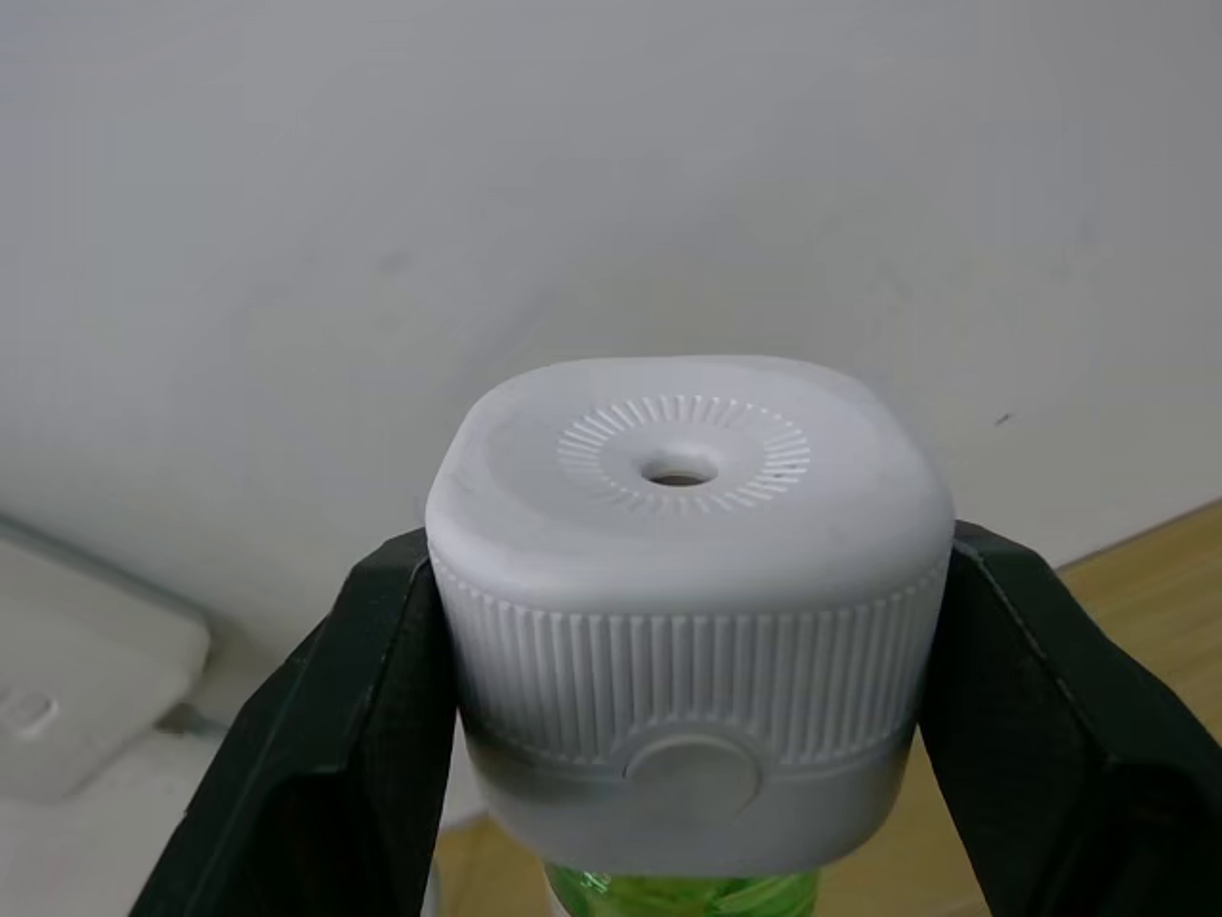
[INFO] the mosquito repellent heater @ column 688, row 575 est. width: 4.8 cm
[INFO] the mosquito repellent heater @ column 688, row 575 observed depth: 6.4 cm
